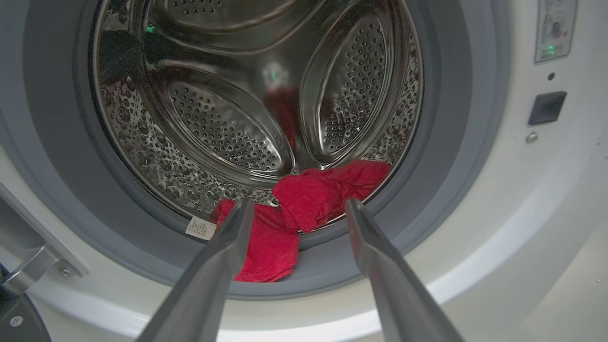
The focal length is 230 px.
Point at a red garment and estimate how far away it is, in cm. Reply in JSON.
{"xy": [313, 193], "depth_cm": 28.2}
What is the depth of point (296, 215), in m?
0.278
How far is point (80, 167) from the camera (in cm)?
16.9
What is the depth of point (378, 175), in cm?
30.4
